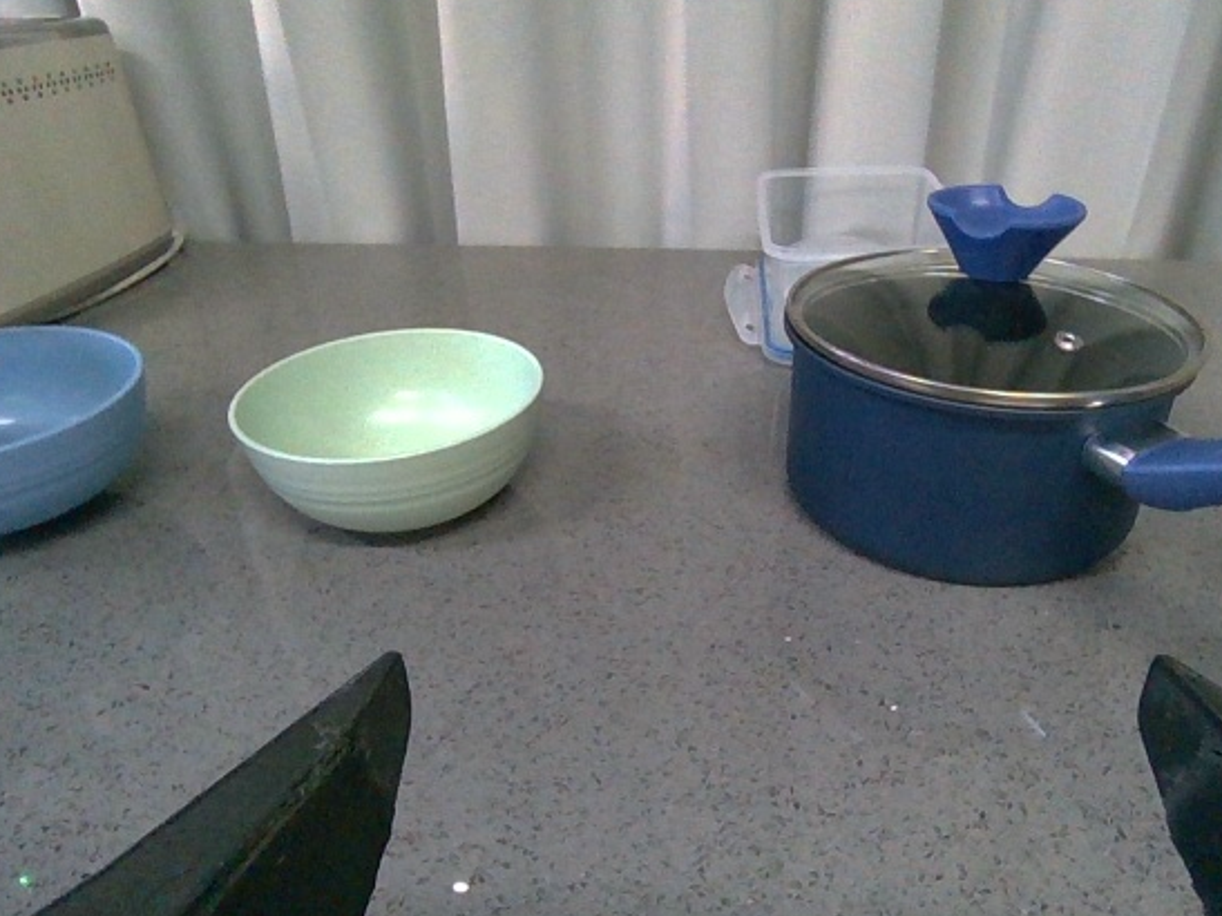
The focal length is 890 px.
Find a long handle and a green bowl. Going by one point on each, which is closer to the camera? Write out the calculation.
Long handle: pixel (1178, 472), depth ≈ 29.3 cm
Green bowl: pixel (378, 432), depth ≈ 44.7 cm
Comparison: 29.3 < 44.7
Answer: long handle
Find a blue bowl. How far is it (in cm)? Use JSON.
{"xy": [54, 389], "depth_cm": 44.4}
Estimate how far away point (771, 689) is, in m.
0.31
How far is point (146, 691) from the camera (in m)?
0.31
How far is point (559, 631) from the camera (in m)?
0.34
